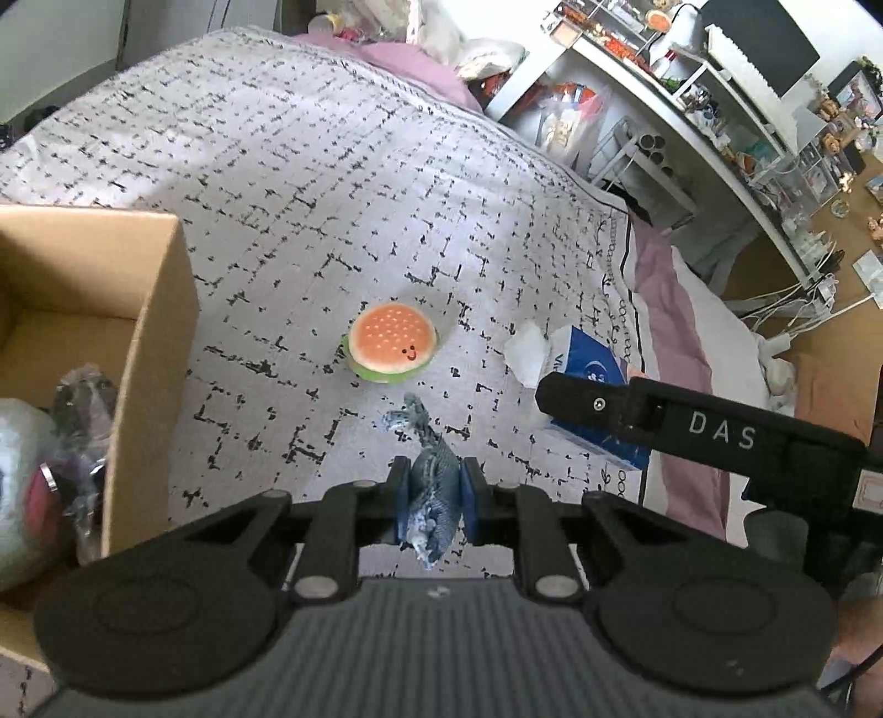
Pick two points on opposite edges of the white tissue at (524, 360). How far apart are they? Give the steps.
Real size ≈ 3.7 cm
Endpoints: (513, 373), (545, 338)
Apparent size = √((545 - 513)² + (373 - 338)²) = 47 px
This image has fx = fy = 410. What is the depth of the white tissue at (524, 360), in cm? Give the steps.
Distance from the camera = focal length × real size / apparent size = 410 × 3.7 / 47 = 32.3 cm
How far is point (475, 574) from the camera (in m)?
0.229
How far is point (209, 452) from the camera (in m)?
0.199
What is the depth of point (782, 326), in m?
0.756
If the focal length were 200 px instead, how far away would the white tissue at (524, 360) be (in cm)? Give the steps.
Distance from the camera = focal length × real size / apparent size = 200 × 3.7 / 47 = 15.7 cm
